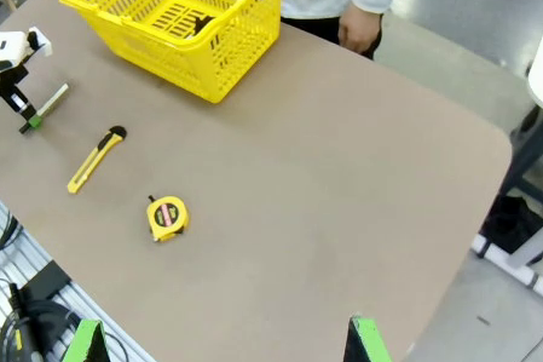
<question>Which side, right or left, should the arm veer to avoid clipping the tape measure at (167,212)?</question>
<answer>right</answer>
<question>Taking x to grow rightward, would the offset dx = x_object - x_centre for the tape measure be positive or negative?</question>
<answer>negative</answer>
